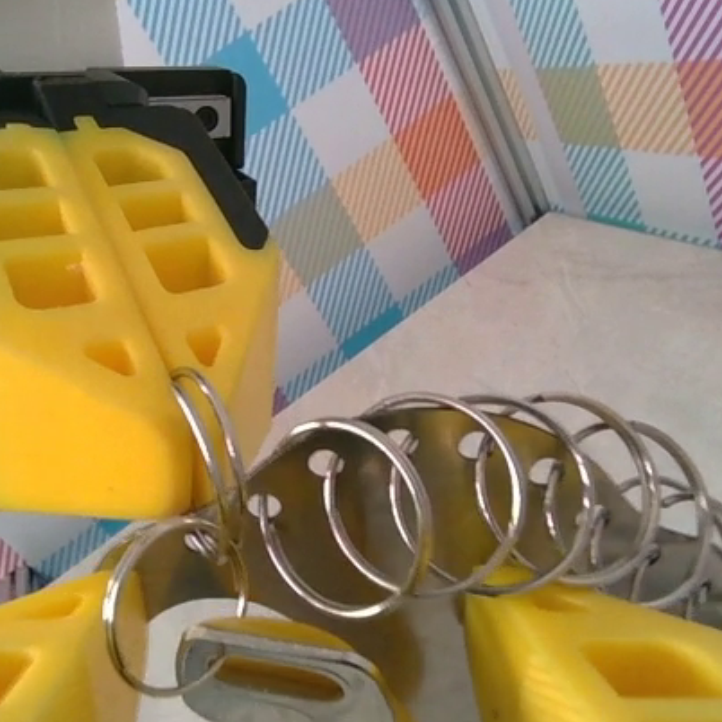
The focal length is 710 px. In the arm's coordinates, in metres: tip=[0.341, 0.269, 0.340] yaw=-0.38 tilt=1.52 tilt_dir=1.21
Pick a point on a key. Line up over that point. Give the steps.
Key: at (306, 703)
Spot straight below the gripper: (302, 604)
Offset right in the picture ≈ -0.001 m
Offset up in the picture ≈ -0.011 m
Picture right, in the arm's axes = (cos(yaw), sin(yaw)) = (cos(-0.38), sin(-0.38)) = (0.929, -0.371)
Picture up, in the arm's axes = (-sin(yaw), cos(yaw)) = (0.371, 0.929)
Move = offset right * picture right + offset up * picture up = -0.001 * (0.929, -0.371) + (-0.011) * (0.371, 0.929) = (-0.005, -0.010) m
New position = tip + move = (0.341, 0.269) + (-0.005, -0.010) = (0.336, 0.259) m
Length of the move = sqrt((-0.005)^2 + (-0.010)^2) = 0.011 m
Lined up before the move (within 0.02 m)? 0.011 < 0.02, so yes
